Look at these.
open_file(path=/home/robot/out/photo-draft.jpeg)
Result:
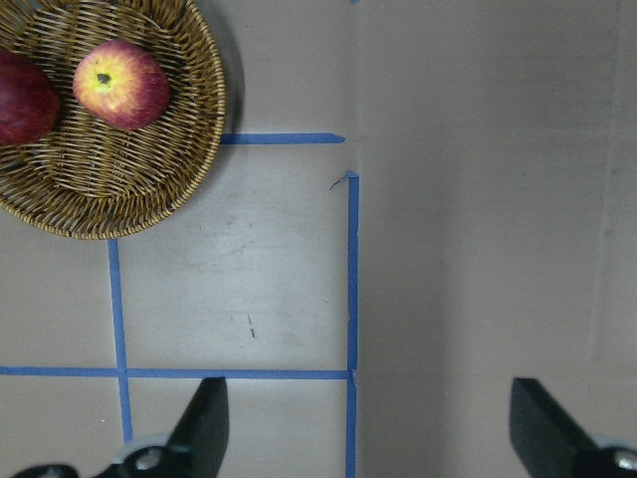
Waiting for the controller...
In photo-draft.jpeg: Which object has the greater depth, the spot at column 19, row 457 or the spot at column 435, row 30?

the spot at column 19, row 457

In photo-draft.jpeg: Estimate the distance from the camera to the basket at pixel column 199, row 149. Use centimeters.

roughly 41.7 centimeters

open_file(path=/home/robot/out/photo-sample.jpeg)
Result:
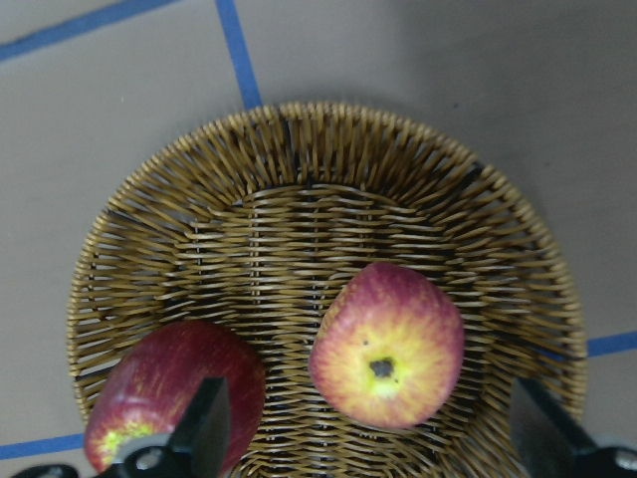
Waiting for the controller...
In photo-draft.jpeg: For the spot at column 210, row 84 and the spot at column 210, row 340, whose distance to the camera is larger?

the spot at column 210, row 340

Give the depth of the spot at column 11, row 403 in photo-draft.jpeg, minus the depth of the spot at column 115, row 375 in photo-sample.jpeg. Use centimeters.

29.3 centimeters

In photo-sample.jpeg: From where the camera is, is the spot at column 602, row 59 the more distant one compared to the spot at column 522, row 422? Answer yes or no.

yes

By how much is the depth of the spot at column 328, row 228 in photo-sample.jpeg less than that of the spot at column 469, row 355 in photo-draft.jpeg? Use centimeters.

22.3 centimeters

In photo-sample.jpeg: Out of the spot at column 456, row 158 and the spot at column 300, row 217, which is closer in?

the spot at column 456, row 158

